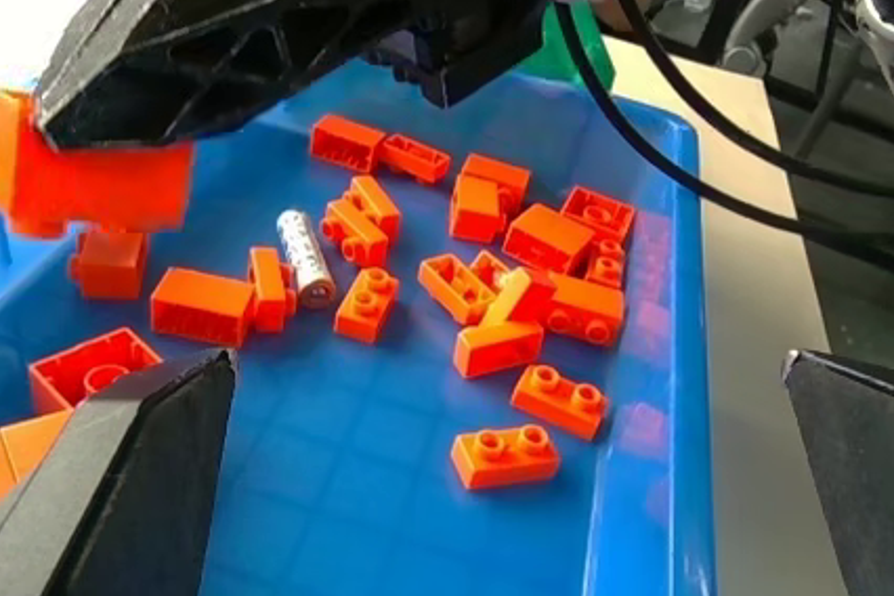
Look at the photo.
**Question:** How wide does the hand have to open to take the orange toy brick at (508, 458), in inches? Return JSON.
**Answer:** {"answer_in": 0.7}

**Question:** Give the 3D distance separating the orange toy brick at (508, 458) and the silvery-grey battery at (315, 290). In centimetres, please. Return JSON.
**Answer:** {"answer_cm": 9.6}

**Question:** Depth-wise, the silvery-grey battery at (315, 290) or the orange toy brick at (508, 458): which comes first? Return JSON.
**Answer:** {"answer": "orange toy brick"}

